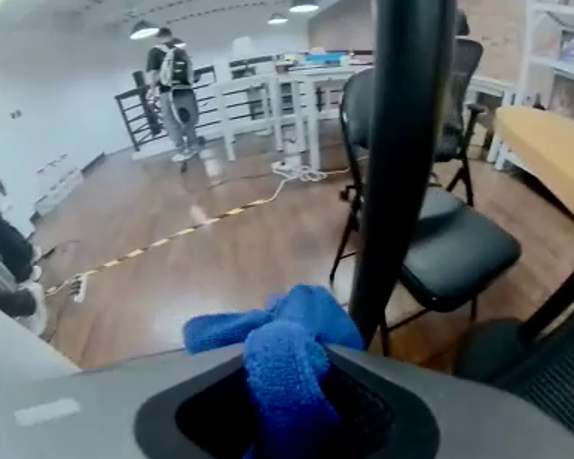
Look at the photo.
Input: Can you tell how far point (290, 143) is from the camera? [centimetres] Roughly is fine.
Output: about 233 centimetres
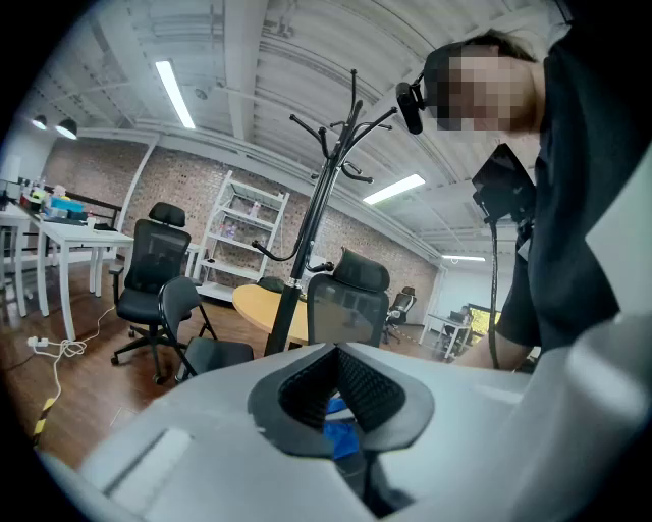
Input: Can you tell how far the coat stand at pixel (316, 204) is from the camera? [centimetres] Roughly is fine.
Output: about 41 centimetres
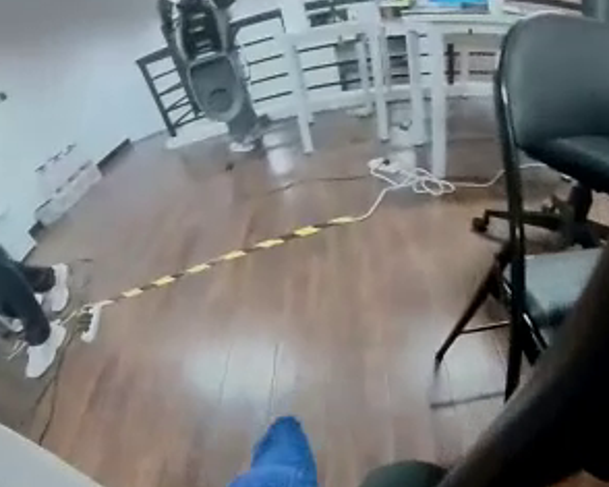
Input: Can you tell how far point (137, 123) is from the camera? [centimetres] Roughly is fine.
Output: about 403 centimetres
